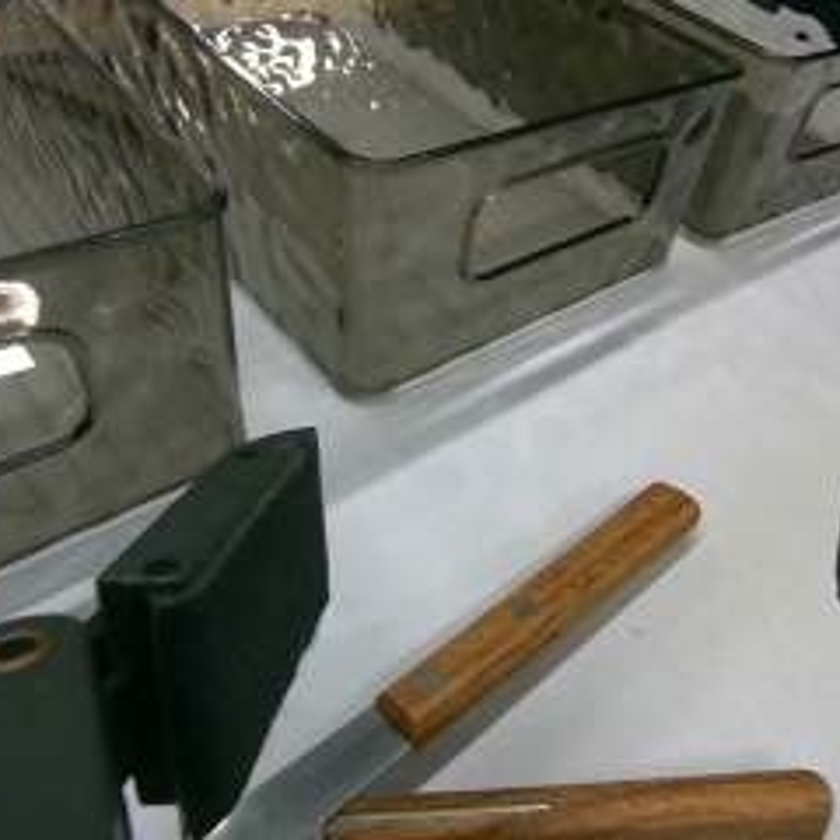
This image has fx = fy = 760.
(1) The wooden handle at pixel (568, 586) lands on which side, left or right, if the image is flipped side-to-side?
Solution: left
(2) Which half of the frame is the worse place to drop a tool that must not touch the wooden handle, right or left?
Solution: right
